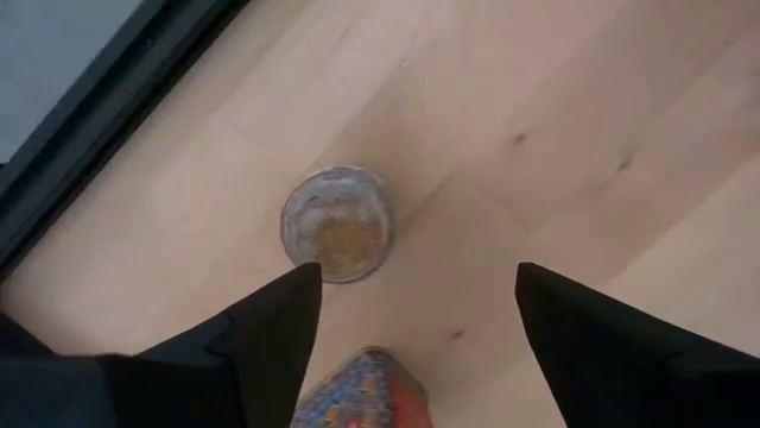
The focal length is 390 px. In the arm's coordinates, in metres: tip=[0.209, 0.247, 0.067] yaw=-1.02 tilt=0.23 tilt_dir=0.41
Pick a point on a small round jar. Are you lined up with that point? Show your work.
Small round jar: at (336, 222)
Going straight down, the gripper lands at: (401, 241)
Offset right in the image ≈ -0.024 m
Offset up in the image ≈ 0.017 m
Image right, in the arm's axes = (cos(yaw), sin(yaw)) = (cos(-1.02), sin(-1.02)) = (0.523, -0.852)
Image up, in the arm's axes = (-sin(yaw), cos(yaw)) = (0.852, 0.523)
Move = offset right × image right + offset up × image up = -0.024 × (0.523, -0.852) + 0.017 × (0.852, 0.523) = (0.002, 0.029) m
Goal = tip + move = (0.209, 0.247) + (0.002, 0.029) = (0.211, 0.276) m
Length of the move = √(0.002² + 0.029²) = 0.029 m
Lined up (within 0.02 m)? 0.029 ≥ 0.02, so no
